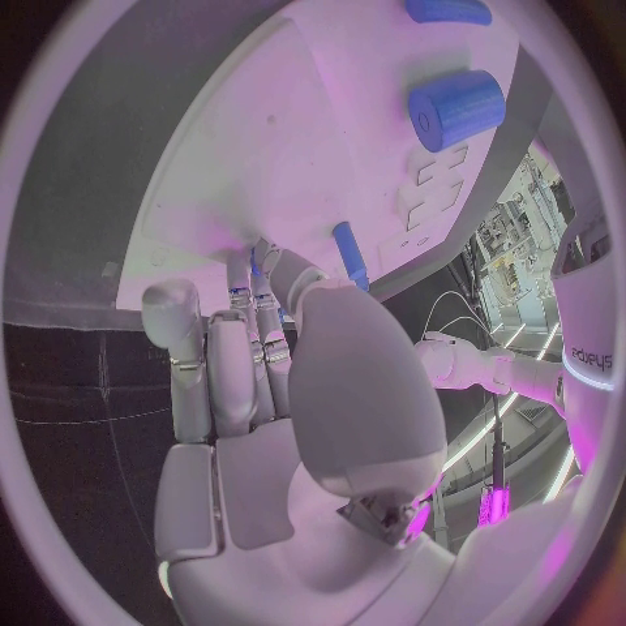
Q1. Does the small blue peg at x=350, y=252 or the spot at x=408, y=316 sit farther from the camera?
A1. the spot at x=408, y=316

